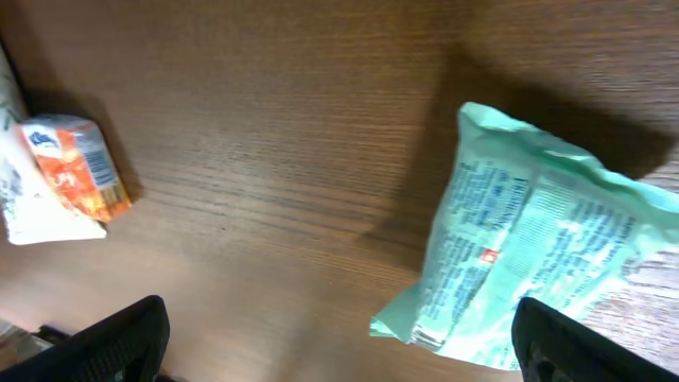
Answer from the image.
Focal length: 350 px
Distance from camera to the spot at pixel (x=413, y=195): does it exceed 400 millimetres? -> no
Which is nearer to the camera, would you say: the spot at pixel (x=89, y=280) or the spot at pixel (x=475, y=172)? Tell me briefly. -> It's the spot at pixel (x=475, y=172).
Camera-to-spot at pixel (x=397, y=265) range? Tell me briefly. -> Roughly 199 millimetres.
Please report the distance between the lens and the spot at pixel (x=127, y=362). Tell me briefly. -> Around 79 millimetres.
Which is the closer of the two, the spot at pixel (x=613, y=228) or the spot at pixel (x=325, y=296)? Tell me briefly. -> The spot at pixel (x=613, y=228) is in front.
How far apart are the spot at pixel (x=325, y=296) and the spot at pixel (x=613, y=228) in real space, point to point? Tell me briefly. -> The distance is about 175 millimetres.
